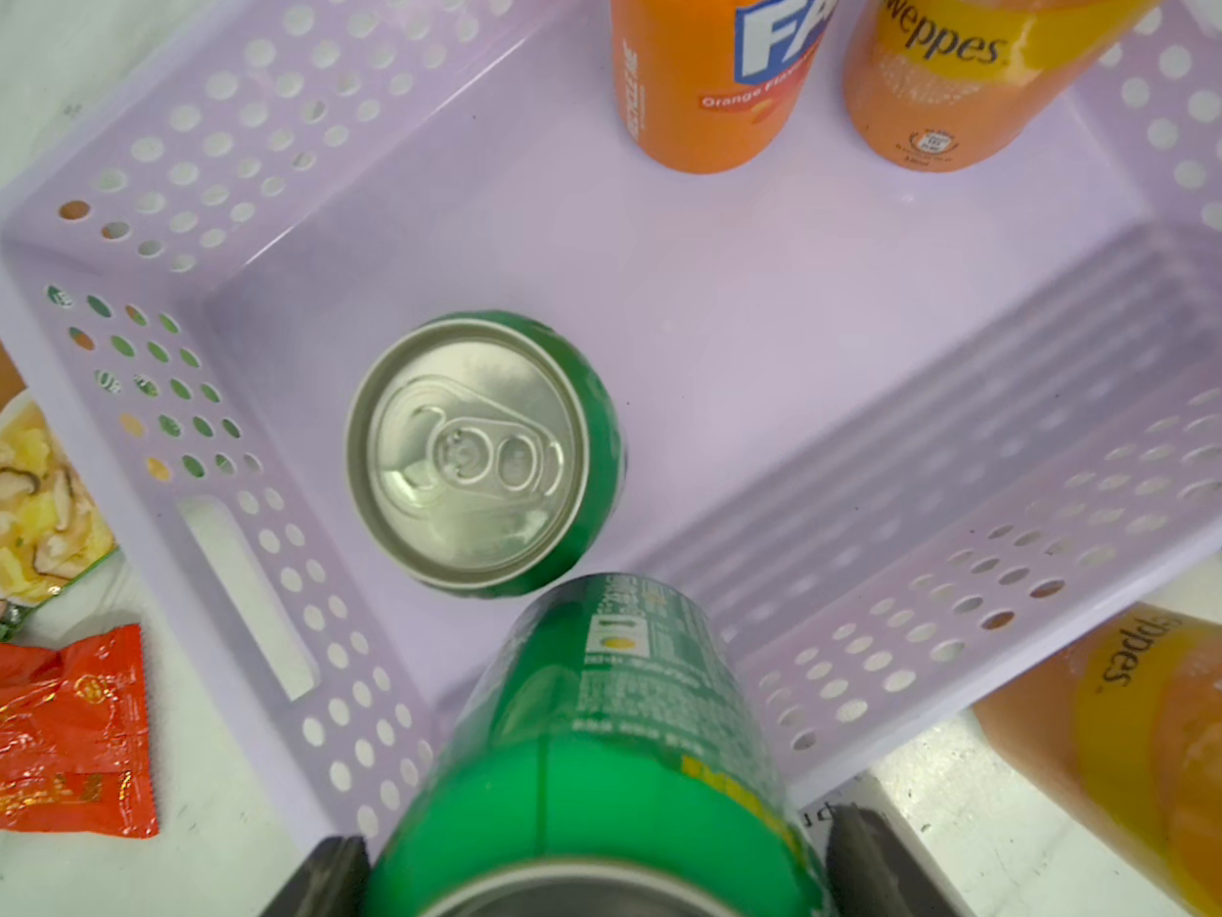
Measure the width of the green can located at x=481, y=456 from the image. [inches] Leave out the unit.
2.3

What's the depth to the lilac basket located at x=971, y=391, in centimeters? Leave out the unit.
22.8

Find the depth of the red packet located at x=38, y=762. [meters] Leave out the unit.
0.266

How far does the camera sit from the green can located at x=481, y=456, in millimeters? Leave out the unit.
139

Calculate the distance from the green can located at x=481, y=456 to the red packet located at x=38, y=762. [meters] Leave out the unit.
0.257

